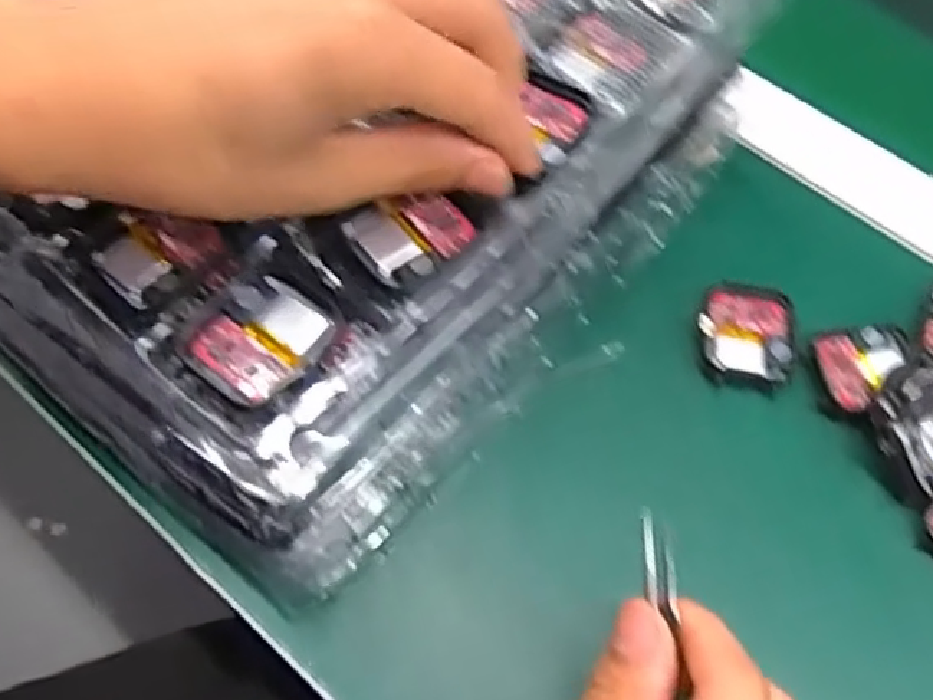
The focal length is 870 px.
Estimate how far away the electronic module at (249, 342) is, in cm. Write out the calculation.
Edge pixels: (214, 390), (308, 297)
Physical size ≈ 4.0 cm
Apparent size = √((308 - 214)² + (390 - 297)²) = 132 px
Distance from the camera = focal length × physical size / apparent size = 870 × 4.0 / 132 = 26.4 cm
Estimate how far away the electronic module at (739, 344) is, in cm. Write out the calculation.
Edge pixels: (744, 286), (744, 385)
Physical size ≈ 4.0 cm
Apparent size = 385 - 286 = 99 px
Distance from the camera = focal length × physical size / apparent size = 870 × 4.0 / 99 = 35.2 cm
